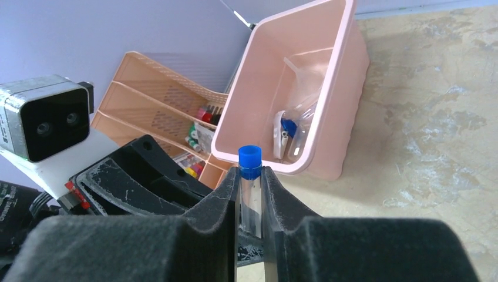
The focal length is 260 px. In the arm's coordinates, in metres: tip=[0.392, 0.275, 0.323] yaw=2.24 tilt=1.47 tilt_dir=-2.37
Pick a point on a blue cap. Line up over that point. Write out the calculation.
Blue cap: pixel (249, 152)
Where the gripper would land: (401, 240)
Gap right in the image ≈ 0.012 m, ignoring height (the point only appears left of the landing spot because of the viewpoint)
Gap up in the image ≈ 0.004 m
Image right, in the arm's axes = (cos(yaw), sin(yaw)) = (cos(2.24), sin(2.24)) = (-0.620, 0.784)
Image up, in the arm's axes = (-sin(yaw), cos(yaw)) = (-0.784, -0.620)
Move = gap right × image right + gap up × image up = 0.012 × (-0.620, 0.784) + 0.004 × (-0.784, -0.620) = (-0.011, 0.007) m
Goal = tip + move = (0.392, 0.275) + (-0.011, 0.007) = (0.381, 0.282) m
Distance to move = √((-0.011)² + 0.007²) = 0.013 m
Lined up before the move (within 0.02 m)? 0.013 < 0.02, so yes
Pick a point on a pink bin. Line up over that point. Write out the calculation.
Pink bin: pixel (310, 34)
Where the gripper would land: (401, 240)
Gap right in the image ≈ -0.032 m
Gap up in the image ≈ 0.356 m
Image right, in the arm's axes = (cos(yaw), sin(yaw)) = (cos(2.24), sin(2.24)) = (-0.620, 0.784)
Image up, in the arm's axes = (-sin(yaw), cos(yaw)) = (-0.784, -0.620)
Move = gap right × image right + gap up × image up = -0.032 × (-0.620, 0.784) + 0.356 × (-0.784, -0.620) = (-0.259, -0.246) m
Goal = tip + move = (0.392, 0.275) + (-0.259, -0.246) = (0.133, 0.029) m
Distance to move = √((-0.259)² + (-0.246)²) = 0.357 m
Lined up before the move (within 0.02 m)? 0.357 ≥ 0.02, so no
